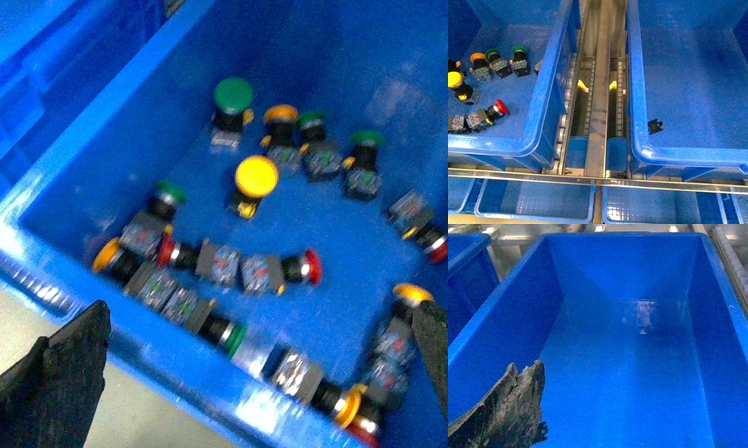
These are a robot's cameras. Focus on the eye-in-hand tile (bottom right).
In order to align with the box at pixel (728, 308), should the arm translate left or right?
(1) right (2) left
1
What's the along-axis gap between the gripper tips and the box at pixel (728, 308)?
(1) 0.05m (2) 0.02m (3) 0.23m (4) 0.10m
3
